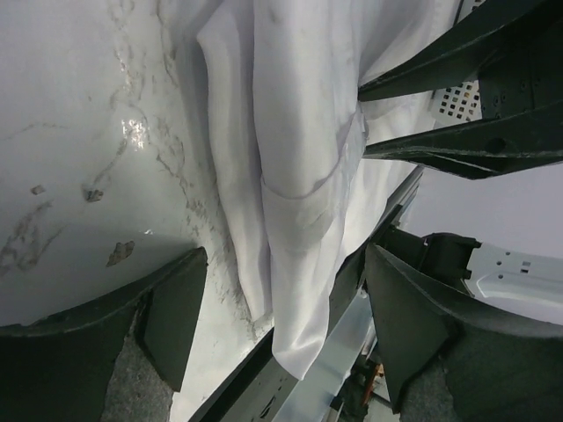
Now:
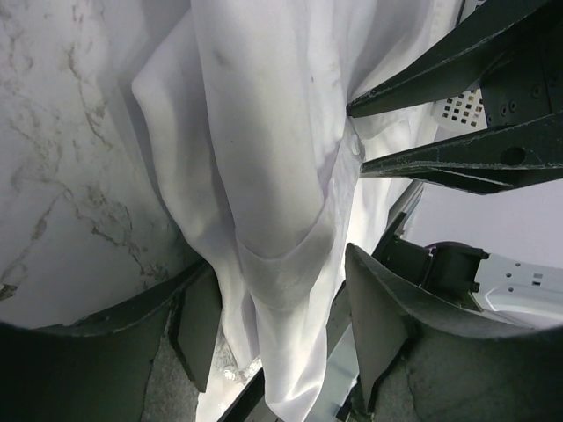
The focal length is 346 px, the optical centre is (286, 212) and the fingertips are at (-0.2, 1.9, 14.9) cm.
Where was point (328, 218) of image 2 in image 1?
[341, 175]
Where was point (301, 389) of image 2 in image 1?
[305, 340]
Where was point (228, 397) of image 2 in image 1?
[240, 354]
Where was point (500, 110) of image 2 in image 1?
[493, 100]
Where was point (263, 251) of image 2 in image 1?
[286, 192]
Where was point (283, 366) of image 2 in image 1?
[293, 309]
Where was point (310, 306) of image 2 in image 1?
[320, 255]
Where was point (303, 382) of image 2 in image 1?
[307, 334]
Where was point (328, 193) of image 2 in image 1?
[342, 154]
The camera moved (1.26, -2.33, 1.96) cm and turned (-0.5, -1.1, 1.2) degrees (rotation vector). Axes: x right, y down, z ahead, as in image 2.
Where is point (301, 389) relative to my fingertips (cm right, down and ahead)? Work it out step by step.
In image 1: (305, 340)
Lens distortion: small
Corrected for the turn = (305, 340) rotated by (0.5, 1.1, -1.2) degrees = (314, 336)
Parallax in y = 336 - 389 = -53 px
Pixels from centre = 336 - 212 = 124 px
Depth = (focal length × move down - pixels from centre × move ahead) / parallax = (346 × (-2.33) - 124 × 1.96) / (-53) = (-806.18 - 243.04) / (-53) = -1049.22 / (-53) = 19.8 cm
Right of the camera = (x - centre x) × depth / focal length = (301 - 286) × 19.8 / 346 = 0.9 cm
Down from the camera = (y - centre y) × depth / focal length = (389 - 212) × 19.8 / 346 = 10.1 cm
From the fingertips = (right, down, depth) - fingertips = (0.9, 10.1, 19.8) - (-0.2, 1.9, 14.9) = (1.1, 8.2, 4.9) cm
Between the fingers? no
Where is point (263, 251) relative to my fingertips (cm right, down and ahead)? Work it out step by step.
In image 1: (286, 192)
Lens distortion: small
Corrected for the turn = (286, 192) rotated by (0.5, 1.1, -1.2) degrees = (292, 189)
Parallax in y = 189 - 251 = -62 px
Pixels from centre = 189 - 212 = -23 px
Depth = (focal length × move down - pixels from centre × move ahead) / parallax = (346 × (-2.33) - (-23) × 1.96) / (-62) = (-806.18 - (-45.08)) / (-62) = -761.1 / (-62) = 12.3 cm
Right of the camera = (x - centre x) × depth / focal length = (263 - 286) × 12.3 / 346 = -0.8 cm
Down from the camera = (y - centre y) × depth / focal length = (251 - 212) × 12.3 / 346 = 1.4 cm
From the fingertips = (right, down, depth) - fingertips = (-0.8, 1.4, 12.3) - (-0.2, 1.9, 14.9) = (-0.6, -0.5, -2.6) cm
Between the fingers? no
